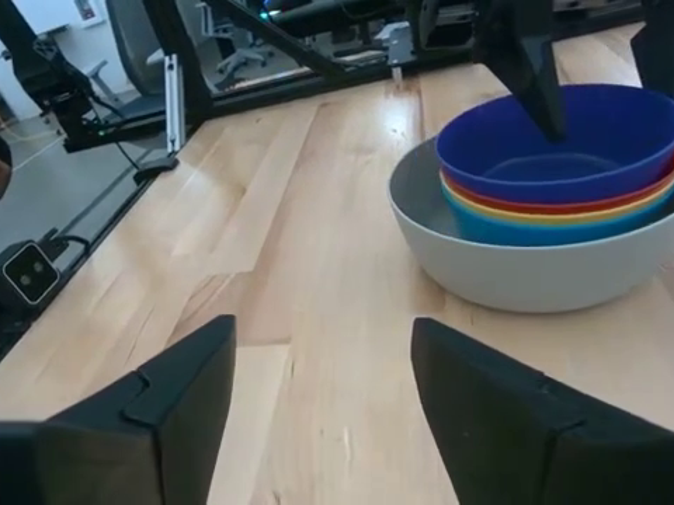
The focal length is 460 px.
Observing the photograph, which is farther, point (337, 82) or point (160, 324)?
point (337, 82)

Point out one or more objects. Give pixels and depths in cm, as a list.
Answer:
- bowls (553, 197): 22.3 cm

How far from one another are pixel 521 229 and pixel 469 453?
170 mm

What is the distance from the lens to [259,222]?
1.330 feet

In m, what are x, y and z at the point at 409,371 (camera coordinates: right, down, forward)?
(0.037, 0.062, 0.244)

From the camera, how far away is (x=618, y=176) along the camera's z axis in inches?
8.61

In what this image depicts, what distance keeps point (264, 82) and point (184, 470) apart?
2.365 ft

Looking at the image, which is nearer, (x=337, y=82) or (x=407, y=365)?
(x=407, y=365)

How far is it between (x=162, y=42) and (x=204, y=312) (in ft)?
1.620

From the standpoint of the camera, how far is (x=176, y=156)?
1.959 feet

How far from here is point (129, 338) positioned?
0.314 meters

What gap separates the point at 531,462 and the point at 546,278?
18.7 centimetres

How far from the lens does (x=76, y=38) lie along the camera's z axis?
3571 mm

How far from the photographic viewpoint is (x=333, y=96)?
64.0 centimetres

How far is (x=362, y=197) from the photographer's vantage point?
398mm

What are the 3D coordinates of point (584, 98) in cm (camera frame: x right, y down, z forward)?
(14.5, -9.1, 28.5)

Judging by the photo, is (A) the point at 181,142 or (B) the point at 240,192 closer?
(B) the point at 240,192

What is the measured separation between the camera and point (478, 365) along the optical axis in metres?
0.081
